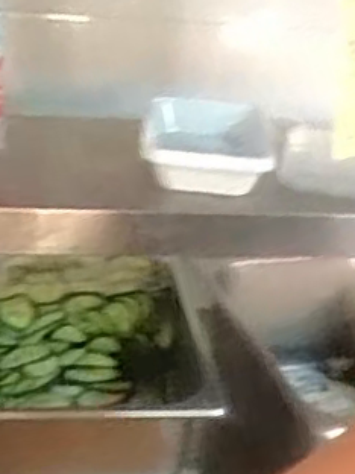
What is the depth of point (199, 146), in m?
0.75
